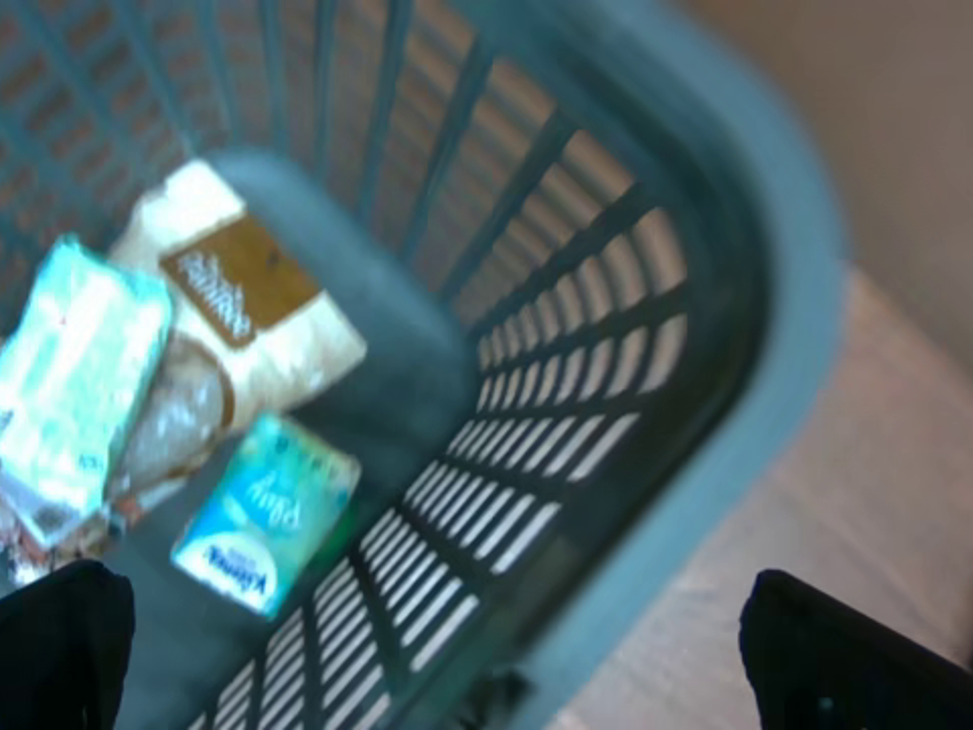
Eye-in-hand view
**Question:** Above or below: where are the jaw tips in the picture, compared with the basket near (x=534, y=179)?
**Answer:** below

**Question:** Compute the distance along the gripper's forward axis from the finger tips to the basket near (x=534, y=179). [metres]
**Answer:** 0.178 m

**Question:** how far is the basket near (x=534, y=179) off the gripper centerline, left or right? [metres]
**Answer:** right 0.039 m

